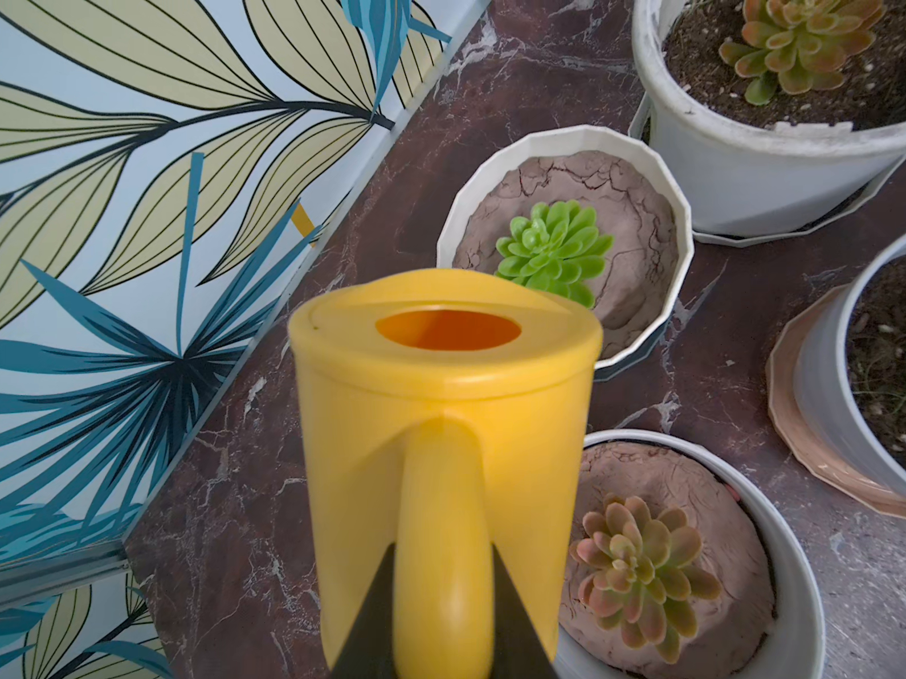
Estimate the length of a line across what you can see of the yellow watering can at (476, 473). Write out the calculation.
Real size ≈ 7.5 cm
Opposite edges: (309, 491), (579, 462)
Size in pixels = √((579 - 309)² + (491 - 462)²) = 272 px
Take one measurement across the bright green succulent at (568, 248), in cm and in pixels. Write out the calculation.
Real size ≈ 5.4 cm
Opposite edges: (510, 229), (605, 261)
Size in pixels = √((605 - 510)² + (261 - 229)²) = 100 px
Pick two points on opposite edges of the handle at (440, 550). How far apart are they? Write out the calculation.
Real size ≈ 1.6 cm
Opposite edges: (395, 550), (492, 550)
Size in pixels = 492 - 395 = 97 px
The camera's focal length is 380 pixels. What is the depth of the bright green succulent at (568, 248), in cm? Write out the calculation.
Depth = focal length · real size / size in pixels = 380 · 5.4 / 100 = 20.5 cm
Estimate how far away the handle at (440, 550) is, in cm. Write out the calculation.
Depth = focal length · real size / size in pixels = 380 · 1.6 / 97 = 6.3 cm
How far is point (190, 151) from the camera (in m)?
0.34
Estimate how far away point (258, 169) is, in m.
0.38
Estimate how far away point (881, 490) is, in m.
0.23
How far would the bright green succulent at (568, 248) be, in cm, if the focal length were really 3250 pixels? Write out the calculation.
Depth = focal length · real size / size in pixels = 3250 · 5.4 / 100 = 175.5 cm
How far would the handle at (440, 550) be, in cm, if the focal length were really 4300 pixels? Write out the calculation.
Depth = focal length · real size / size in pixels = 4300 · 1.6 / 97 = 70.9 cm
